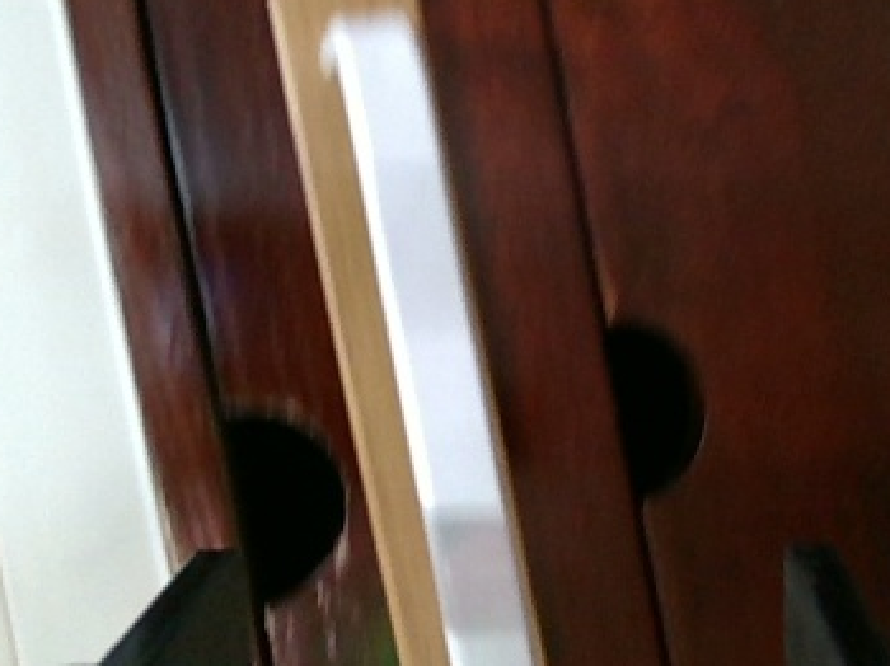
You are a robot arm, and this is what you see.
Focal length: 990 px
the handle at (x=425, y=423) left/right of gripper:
left
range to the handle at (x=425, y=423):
7in
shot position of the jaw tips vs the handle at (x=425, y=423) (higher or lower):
lower
